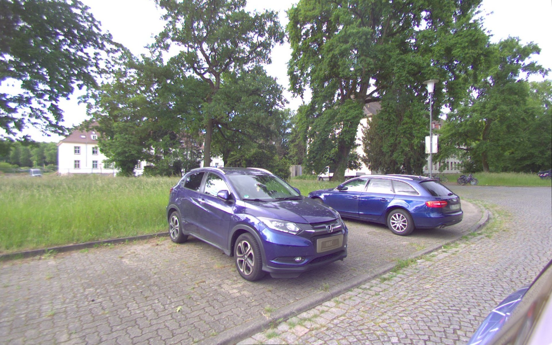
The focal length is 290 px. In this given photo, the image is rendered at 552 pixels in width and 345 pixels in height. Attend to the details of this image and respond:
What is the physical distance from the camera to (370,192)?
7807 mm

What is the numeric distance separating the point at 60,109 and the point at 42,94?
1.64 metres

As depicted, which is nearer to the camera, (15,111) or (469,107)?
(15,111)

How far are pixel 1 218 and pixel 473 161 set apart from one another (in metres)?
68.0

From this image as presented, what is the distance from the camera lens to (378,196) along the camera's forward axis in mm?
7587

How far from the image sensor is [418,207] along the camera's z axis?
6.77 metres

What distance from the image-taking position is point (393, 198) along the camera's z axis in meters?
7.28

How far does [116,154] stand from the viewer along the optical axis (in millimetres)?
43612

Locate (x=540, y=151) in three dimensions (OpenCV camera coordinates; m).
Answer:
(48.35, -3.07, 51.39)

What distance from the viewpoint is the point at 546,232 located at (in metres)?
7.10

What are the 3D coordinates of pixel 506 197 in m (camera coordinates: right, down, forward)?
(13.03, 1.51, 15.89)

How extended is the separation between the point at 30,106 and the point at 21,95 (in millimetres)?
896

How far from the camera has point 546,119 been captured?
5090cm

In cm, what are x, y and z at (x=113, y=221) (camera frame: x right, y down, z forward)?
(-369, 116, 660)

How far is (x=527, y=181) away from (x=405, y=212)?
3183cm

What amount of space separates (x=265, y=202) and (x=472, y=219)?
25.5ft

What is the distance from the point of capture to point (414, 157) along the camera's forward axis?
39470mm

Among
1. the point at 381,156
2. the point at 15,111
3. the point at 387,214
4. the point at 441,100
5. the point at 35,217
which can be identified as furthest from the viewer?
the point at 381,156

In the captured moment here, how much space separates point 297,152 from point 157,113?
49.4 m

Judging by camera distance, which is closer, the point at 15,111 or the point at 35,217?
the point at 35,217

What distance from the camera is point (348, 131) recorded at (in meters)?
26.8

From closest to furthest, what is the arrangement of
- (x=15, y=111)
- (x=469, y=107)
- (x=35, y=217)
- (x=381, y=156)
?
1. (x=35, y=217)
2. (x=15, y=111)
3. (x=381, y=156)
4. (x=469, y=107)

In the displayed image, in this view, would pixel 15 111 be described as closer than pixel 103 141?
Yes
